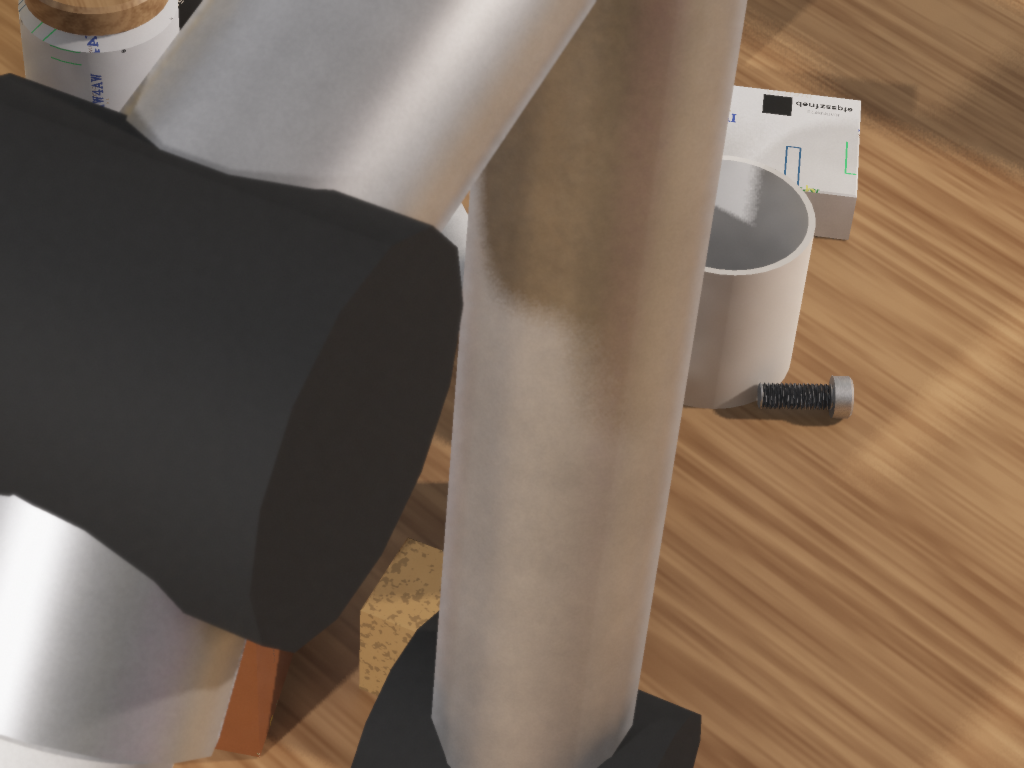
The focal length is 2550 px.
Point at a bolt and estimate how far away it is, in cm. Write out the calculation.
Location: (810, 396)
Edge pixels: (757, 397), (853, 397)
Apparent span = 853 - 757 = 96 px
Actual span ≈ 4.1 cm
Depth = focal length × actual span / apparent span = 2550 × 4.1 / 96 = 108.9 cm
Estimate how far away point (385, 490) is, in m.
0.502
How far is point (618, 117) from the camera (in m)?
0.619
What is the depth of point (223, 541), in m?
0.447
